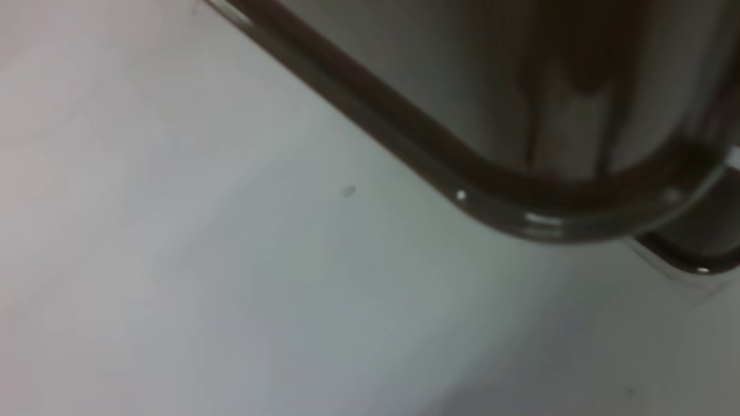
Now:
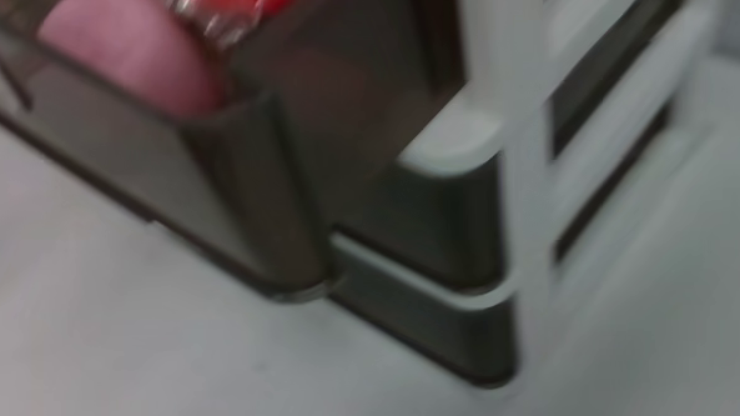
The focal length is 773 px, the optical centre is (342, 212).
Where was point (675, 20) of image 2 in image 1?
out of view
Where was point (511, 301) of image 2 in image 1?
out of view
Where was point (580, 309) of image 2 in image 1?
out of view
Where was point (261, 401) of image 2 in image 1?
[349, 242]
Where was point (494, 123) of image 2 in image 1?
out of view
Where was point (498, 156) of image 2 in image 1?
out of view
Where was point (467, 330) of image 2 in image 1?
[723, 200]
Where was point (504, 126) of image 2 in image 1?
out of view
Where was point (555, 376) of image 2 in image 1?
out of view
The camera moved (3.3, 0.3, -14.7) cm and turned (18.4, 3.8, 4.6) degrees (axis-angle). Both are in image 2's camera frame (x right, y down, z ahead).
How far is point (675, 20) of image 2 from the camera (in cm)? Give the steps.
Same point in image 1: out of view, so can't triangulate
Depth ~ 41.7 cm
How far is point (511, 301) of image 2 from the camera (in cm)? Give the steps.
Same point in image 1: out of view, so can't triangulate
Depth ~ 33.4 cm
